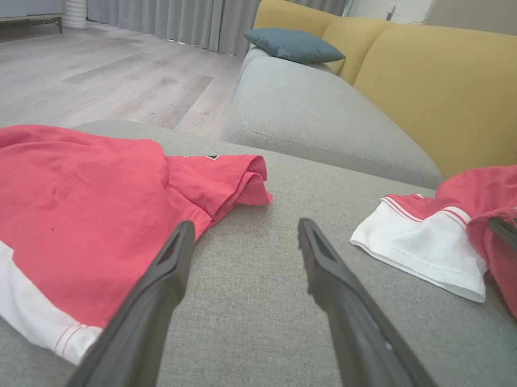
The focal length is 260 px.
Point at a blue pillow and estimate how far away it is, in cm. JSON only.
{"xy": [293, 45], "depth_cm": 147.2}
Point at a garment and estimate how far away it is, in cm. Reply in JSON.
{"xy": [492, 188], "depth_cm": 28.1}
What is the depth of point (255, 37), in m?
1.599
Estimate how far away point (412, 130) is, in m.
0.866
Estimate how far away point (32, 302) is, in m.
0.147
